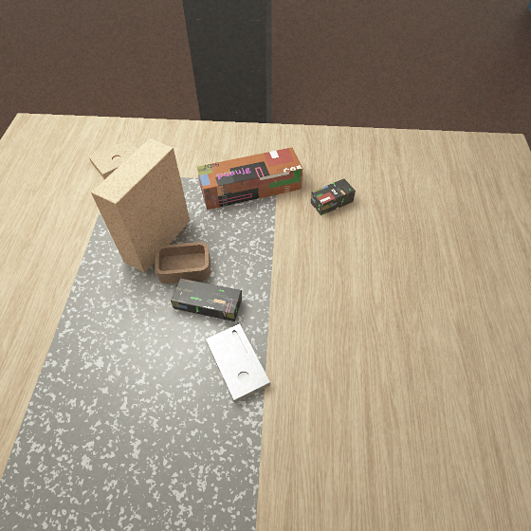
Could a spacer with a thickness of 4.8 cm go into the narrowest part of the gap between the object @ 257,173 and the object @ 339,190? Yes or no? No
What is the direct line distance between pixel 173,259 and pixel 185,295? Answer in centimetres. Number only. 8.0
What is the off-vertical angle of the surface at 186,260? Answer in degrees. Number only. 90
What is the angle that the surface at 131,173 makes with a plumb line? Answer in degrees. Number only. 90
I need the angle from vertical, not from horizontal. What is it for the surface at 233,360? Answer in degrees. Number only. 90
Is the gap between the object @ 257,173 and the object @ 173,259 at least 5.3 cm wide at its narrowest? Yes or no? Yes
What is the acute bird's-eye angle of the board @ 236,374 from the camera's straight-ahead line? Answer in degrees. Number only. 26
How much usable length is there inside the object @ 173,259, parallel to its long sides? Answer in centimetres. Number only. 6.6
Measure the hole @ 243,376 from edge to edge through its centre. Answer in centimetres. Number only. 1.5
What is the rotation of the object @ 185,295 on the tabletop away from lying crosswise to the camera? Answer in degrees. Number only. 13
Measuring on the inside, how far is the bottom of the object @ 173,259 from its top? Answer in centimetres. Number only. 2.0
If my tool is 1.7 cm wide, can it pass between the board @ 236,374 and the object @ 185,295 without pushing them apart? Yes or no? No
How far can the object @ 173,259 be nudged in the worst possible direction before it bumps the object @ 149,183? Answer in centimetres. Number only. 0.5
